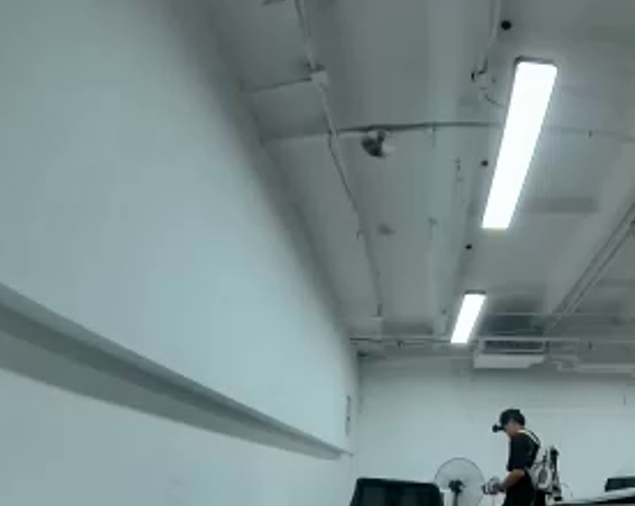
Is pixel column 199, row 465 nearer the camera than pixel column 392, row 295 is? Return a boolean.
true
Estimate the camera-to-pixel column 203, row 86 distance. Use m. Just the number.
1.73
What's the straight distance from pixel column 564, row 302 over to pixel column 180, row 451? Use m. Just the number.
4.54
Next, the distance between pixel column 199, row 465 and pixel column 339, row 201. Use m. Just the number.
2.18
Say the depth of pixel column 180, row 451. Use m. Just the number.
1.33
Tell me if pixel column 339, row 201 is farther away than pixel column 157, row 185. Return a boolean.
true
